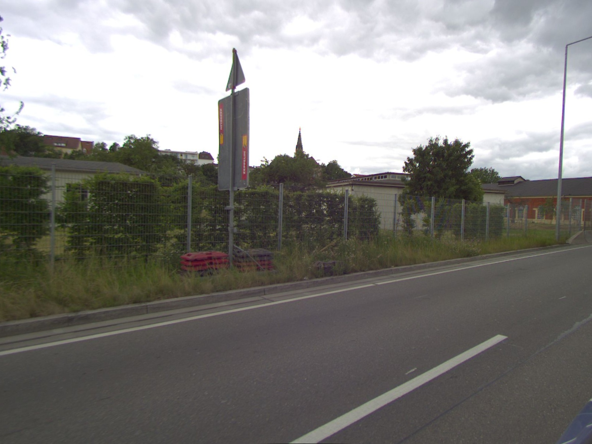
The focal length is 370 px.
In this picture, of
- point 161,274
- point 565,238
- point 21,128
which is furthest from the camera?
point 21,128

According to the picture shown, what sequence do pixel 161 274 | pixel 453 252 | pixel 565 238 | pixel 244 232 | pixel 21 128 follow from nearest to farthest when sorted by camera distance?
pixel 161 274 → pixel 244 232 → pixel 453 252 → pixel 565 238 → pixel 21 128

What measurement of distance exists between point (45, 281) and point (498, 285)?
862 cm

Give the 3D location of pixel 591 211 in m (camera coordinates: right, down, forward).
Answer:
(20.19, -0.69, 24.53)

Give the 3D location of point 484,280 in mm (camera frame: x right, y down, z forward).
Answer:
(4478, 1332, 8615)

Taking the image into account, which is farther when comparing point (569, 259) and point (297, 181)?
point (297, 181)

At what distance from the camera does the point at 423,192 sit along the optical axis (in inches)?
1153

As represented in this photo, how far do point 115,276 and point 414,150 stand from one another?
27887 mm

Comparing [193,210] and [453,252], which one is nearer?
[193,210]

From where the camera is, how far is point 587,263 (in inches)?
483

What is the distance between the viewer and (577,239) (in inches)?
865

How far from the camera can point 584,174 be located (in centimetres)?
6560

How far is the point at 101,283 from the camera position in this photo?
20.0 feet

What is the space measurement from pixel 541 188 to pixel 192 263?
77821mm

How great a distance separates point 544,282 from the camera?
8.44m

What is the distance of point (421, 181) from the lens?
29.2 meters

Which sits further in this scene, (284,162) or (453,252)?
(284,162)

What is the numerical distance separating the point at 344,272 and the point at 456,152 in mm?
25141

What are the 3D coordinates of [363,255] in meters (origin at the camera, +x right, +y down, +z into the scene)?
(1.77, 0.83, 9.51)

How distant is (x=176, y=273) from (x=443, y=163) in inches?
1007

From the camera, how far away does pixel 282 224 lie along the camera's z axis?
1137 cm

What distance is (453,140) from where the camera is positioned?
2912cm

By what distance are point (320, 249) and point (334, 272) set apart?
1.02m
